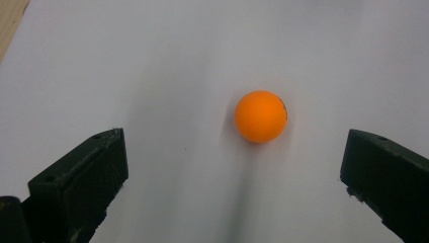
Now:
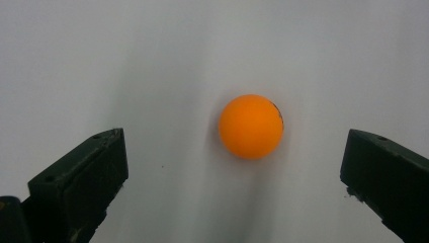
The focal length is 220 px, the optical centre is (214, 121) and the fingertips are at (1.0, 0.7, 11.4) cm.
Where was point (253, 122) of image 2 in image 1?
[262, 112]
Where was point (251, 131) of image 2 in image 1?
[260, 119]
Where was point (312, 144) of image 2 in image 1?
[313, 136]
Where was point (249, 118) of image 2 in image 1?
[258, 109]
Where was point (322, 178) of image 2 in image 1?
[322, 167]
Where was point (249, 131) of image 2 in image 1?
[258, 119]
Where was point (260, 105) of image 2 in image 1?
[268, 100]
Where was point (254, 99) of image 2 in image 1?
[263, 94]
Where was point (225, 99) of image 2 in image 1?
[238, 97]
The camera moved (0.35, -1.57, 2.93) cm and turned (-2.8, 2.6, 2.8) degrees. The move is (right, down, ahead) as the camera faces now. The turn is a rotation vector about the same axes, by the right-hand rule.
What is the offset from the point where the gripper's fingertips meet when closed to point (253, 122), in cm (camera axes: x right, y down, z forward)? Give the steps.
Same point in image 1: (262, 112)
Lens distortion: small
Corrected for the turn = (262, 112) rotated by (2.8, -2.6, -2.8) degrees = (251, 99)
Disparity in y = 99 - 122 = -23 px
Pixels from centre = 99 - 121 = -22 px
Depth = (focal length · move down - pixels from centre · move ahead) / disparity = (220 · (-1.57) - (-22) · 2.93) / (-23) = (-345.4 - (-64.46)) / (-23) = -280.94 / (-23) = 12.2 cm
Right of the camera = (x - centre x) · depth / focal length = (253 - 214) · 12.2 / 220 = 2.2 cm
Down from the camera = (y - centre y) · depth / focal length = (122 - 121) · 12.2 / 220 = 0.1 cm
Offset = (right, down, depth) - fingertips = (2.2, 0.1, 12.2) - (1.0, 0.7, 11.4) = (1.2, -0.6, 0.8) cm
If I closed now, would that point be between the fingertips? maybe
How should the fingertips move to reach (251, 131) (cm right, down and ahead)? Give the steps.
Same point in image 1: (260, 119)
Lens distortion: small
Corrected for the turn = (260, 119) rotated by (2.8, -2.6, -2.8) degrees = (249, 106)
Disparity in y = 106 - 131 = -25 px
Pixels from centre = 106 - 121 = -15 px
Depth = (focal length · move down - pixels from centre · move ahead) / disparity = (220 · (-1.57) - (-15) · 2.93) / (-25) = (-345.4 - (-43.95)) / (-25) = -301.45 / (-25) = 12.1 cm
Right of the camera = (x - centre x) · depth / focal length = (251 - 214) · 12.1 / 220 = 2.0 cm
Down from the camera = (y - centre y) · depth / focal length = (131 - 121) · 12.1 / 220 = 0.6 cm
Offset = (right, down, depth) - fingertips = (2.0, 0.6, 12.1) - (1.0, 0.7, 11.4) = (1.0, -0.1, 0.7) cm
If I closed now, would that point be between the fingertips? maybe
